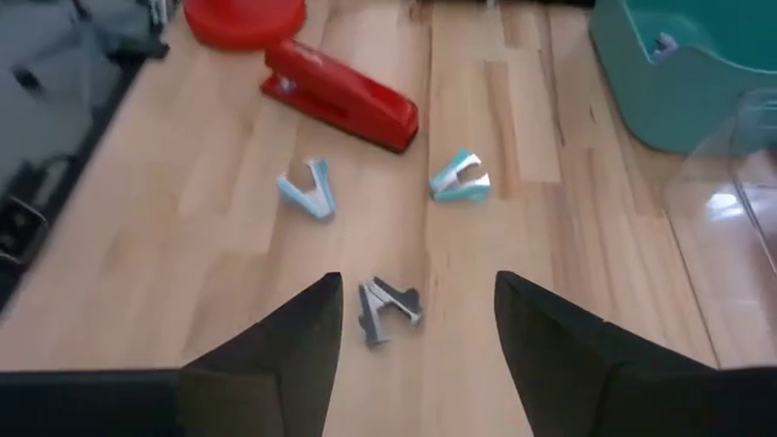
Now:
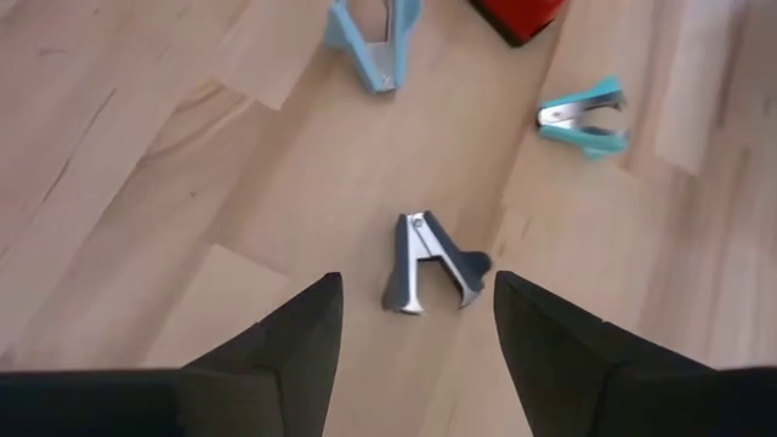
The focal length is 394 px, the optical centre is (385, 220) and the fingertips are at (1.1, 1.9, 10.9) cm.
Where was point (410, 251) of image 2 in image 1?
[371, 306]
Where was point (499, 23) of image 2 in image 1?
[383, 145]
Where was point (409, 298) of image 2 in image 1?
[377, 334]
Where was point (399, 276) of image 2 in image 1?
[367, 323]
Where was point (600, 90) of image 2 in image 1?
[460, 159]
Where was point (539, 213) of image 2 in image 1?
[454, 248]
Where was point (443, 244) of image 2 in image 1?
[390, 293]
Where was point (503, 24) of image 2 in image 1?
[386, 144]
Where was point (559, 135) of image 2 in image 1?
[448, 195]
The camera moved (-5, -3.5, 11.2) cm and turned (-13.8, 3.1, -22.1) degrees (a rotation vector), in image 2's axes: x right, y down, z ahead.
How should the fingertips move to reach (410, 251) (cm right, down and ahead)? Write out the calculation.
Same point in image 1: (371, 306)
Lens distortion: small
Corrected for the turn = (371, 306) rotated by (13.8, -3.1, 22.1) degrees = (338, 197)
Disparity in x = 338 - 410 = -72 px
Pixels from centre = 338 - 385 = -47 px
Depth = (focal length × move right - pixels from centre × move ahead) / disparity = (394 × (-5) - (-47) × 11.2) / (-72) = (-1970 - (-526.4)) / (-72) = -1443.6 / (-72) = 20.0 cm
Right of the camera = (x - centre x) × depth / focal length = (410 - 385) × 20.0 / 394 = 1.3 cm
Down from the camera = (y - centre y) × depth / focal length = (251 - 220) × 20.0 / 394 = 1.6 cm
Offset = (right, down, depth) - fingertips = (1.3, 1.6, 20.0) - (1.1, 1.9, 10.9) = (0.2, -0.3, 9.1) cm
Between the fingers? no
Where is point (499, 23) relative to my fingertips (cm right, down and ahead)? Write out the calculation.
Same point in image 1: (383, 145)
Lens distortion: small
Corrected for the turn = (383, 145) rotated by (13.8, -3.1, 22.1) degrees = (411, 43)
Disparity in x = 411 - 499 = -88 px
Pixels from centre = 411 - 385 = 26 px
Depth = (focal length × move right - pixels from centre × move ahead) / disparity = (394 × (-5) - 26 × 11.2) / (-88) = (-1970 - 291.2) / (-88) = -2261.2 / (-88) = 25.7 cm
Right of the camera ≈ 7.5 cm
Down from the camera ≈ -13.0 cm
Offset = (right, down, depth) - fingertips = (7.5, -13.0, 25.7) - (1.1, 1.9, 10.9) = (6.4, -14.9, 14.8) cm
Between the fingers? no
